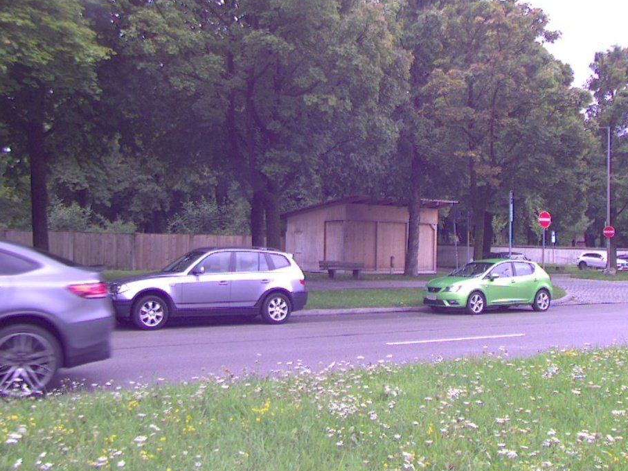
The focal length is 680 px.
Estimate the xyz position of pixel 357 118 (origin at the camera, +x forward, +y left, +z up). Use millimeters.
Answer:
(18690, -1200, 3079)

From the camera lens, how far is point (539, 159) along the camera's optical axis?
21.2m

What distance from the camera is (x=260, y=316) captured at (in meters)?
15.1

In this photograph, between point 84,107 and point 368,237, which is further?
point 368,237

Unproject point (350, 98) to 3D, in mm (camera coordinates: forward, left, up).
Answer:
(17365, -925, 3359)

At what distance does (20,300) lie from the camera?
6.52 m

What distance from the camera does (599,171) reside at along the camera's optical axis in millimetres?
49540

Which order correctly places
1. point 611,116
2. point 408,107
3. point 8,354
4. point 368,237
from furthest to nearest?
point 611,116 → point 368,237 → point 408,107 → point 8,354

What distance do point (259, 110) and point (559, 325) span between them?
11381mm

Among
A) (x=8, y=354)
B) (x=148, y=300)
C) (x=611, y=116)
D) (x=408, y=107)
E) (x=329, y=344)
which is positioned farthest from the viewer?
(x=611, y=116)

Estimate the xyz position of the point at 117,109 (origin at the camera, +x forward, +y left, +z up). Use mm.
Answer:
(22384, 6404, 3935)

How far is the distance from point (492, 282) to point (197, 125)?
10.3m

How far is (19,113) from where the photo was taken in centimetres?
2368

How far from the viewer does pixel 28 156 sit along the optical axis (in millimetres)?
22490

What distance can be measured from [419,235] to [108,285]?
30951 millimetres

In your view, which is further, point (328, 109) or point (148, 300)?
point (328, 109)

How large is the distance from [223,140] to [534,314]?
11.5 metres

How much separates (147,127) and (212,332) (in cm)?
1565

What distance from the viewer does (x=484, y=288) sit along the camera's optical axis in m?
18.1

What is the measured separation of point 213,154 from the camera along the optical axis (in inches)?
931

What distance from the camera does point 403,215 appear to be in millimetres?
36189

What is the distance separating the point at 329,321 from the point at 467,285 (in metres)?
5.48

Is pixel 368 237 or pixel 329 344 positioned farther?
pixel 368 237
